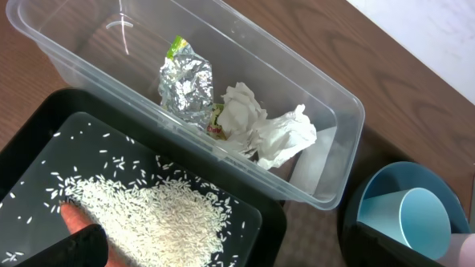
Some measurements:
A box must be placed so both the light-blue cup and the foil wrapper are to its left in the image. Which one should it sit just beside, the light-blue cup or the foil wrapper?
A. the foil wrapper B. the light-blue cup
=> B. the light-blue cup
To make the foil wrapper bump the light-blue cup by a sideways shove, should the shove go rightward or leftward, as the camera sees it?
A. leftward B. rightward
=> B. rightward
Suppose the photo is turned upside down. Does the foil wrapper end up nearer the bottom than the light-blue cup?
A. yes B. no
=> A. yes
